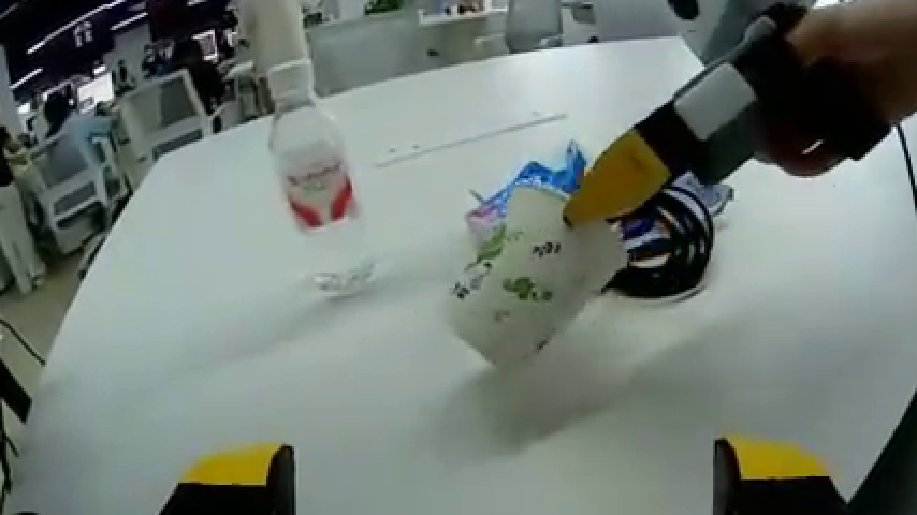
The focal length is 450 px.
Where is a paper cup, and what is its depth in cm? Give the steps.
Position in the image: (540, 269)
Endpoints: (485, 356), (568, 228)
Size in the image = √((568 - 485)² + (356 - 228)²) = 153 px
True size ≈ 7.0 cm
Depth = focal length × true size / size in the image = 450 × 7.0 / 153 = 20.6 cm
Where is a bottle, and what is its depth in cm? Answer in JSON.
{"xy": [306, 144], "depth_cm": 27.4}
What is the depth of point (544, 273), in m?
0.203
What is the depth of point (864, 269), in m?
0.293
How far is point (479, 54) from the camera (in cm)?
307.8
